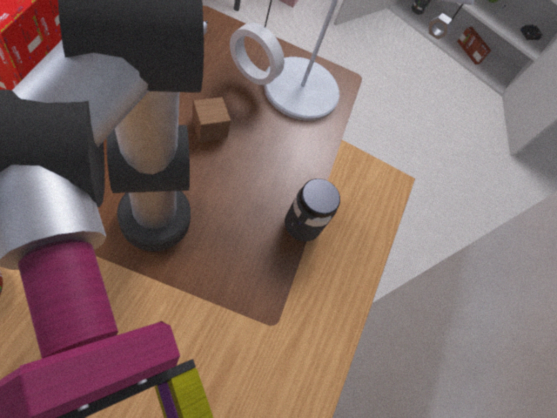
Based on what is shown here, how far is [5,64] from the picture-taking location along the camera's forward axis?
1.735ft

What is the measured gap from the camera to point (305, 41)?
2048 millimetres

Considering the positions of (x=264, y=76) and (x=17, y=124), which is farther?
(x=264, y=76)

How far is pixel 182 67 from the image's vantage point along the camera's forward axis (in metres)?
0.279

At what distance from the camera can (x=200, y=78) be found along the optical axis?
0.947ft

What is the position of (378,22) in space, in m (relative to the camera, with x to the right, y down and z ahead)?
(0.529, -0.990, 2.235)

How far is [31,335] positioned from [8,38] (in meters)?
0.354

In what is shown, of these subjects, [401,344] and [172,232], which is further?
[401,344]

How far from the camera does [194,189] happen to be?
0.670 meters

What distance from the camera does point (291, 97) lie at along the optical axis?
0.779 metres

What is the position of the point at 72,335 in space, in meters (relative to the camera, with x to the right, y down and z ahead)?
(-0.110, 0.068, 0.230)

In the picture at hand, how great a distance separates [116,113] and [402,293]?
0.978 metres

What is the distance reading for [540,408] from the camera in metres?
0.492

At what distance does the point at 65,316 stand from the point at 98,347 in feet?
0.081

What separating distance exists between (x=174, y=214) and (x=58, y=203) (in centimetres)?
35.6

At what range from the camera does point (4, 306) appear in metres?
0.542

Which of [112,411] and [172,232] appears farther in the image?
[172,232]
